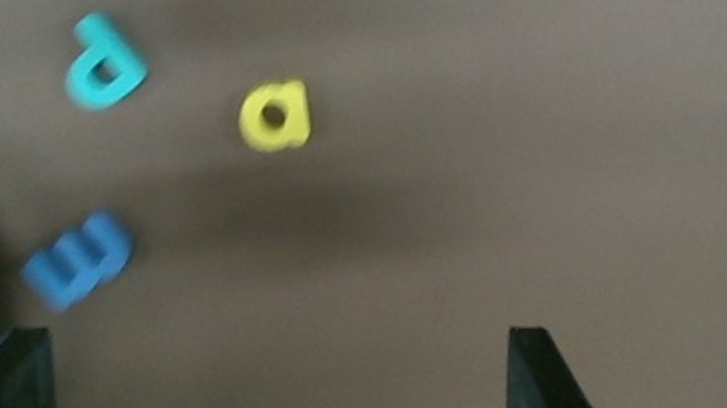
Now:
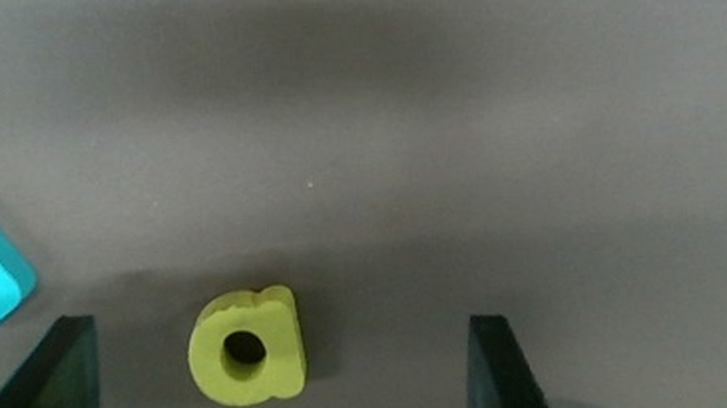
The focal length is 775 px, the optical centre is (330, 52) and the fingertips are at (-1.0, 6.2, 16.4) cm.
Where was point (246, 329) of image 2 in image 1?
[277, 102]
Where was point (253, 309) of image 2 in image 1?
[280, 92]
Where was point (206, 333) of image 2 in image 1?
[251, 103]
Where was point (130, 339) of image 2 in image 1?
[204, 112]
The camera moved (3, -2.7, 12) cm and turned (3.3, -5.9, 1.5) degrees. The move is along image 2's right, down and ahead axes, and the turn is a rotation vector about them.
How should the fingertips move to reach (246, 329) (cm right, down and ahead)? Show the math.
In image 1: (277, 102)
Lens distortion: small
With the camera's turn undone = (277, 102) rotated by (-3.3, 5.9, -1.5) degrees = (359, 147)
Parallax in y = 147 − 329 = -182 px
Pixels from centre = 147 − 52 = 95 px
Depth = (focal length × move down − pixels from centre × move ahead) ÷ parallax = (775 × (-2.7) − 95 × 12) ÷ (-182) = (-2092.5 − 1140) ÷ (-182) = -3232.5 ÷ (-182) = 17.8 cm
Right of the camera = (x − centre x) × depth ÷ focal length = (246 − 330) × 17.8 ÷ 775 = -1.9 cm
Down from the camera = (y − centre y) × depth ÷ focal length = (329 − 52) × 17.8 ÷ 775 = 6.4 cm
From the fingertips = (right, down, depth) − fingertips = (-1.9, 6.4, 17.8) − (-1.0, 6.2, 16.4) = (-0.9, 0.2, 1.4) cm
Is that point where the fingertips would close? maybe
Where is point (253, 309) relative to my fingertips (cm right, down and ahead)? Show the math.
In image 1: (280, 92)
Lens distortion: small
With the camera's turn undone = (280, 92) rotated by (-3.3, 5.9, -1.5) degrees = (362, 137)
Parallax in y = 137 − 309 = -172 px
Pixels from centre = 137 − 52 = 85 px
Depth = (focal length × move down − pixels from centre × move ahead) ÷ parallax = (775 × (-2.7) − 85 × 12) ÷ (-172) = (-2092.5 − 1020) ÷ (-172) = -3112.5 ÷ (-172) = 18.1 cm
Right of the camera = (x − centre x) × depth ÷ focal length = (253 − 330) × 18.1 ÷ 775 = -1.8 cm
Down from the camera = (y − centre y) × depth ÷ focal length = (309 − 52) × 18.1 ÷ 775 = 6.0 cm
From the fingertips = (right, down, depth) − fingertips = (-1.8, 6.0, 18.1) − (-1.0, 6.2, 16.4) = (-0.8, -0.2, 1.7) cm
Is that point where the fingertips would close? no
